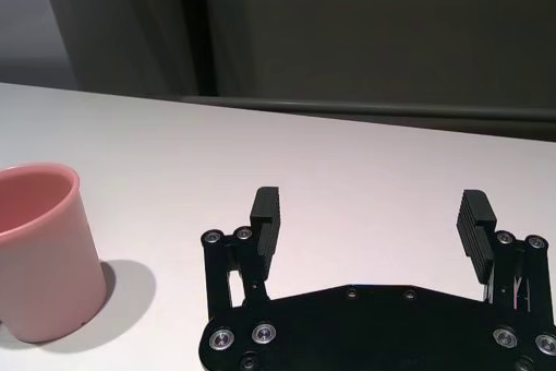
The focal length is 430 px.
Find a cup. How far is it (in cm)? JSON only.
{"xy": [47, 276], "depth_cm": 21.9}
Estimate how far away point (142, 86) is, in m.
0.79
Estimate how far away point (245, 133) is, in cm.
44.6
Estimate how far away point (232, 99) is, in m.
0.79
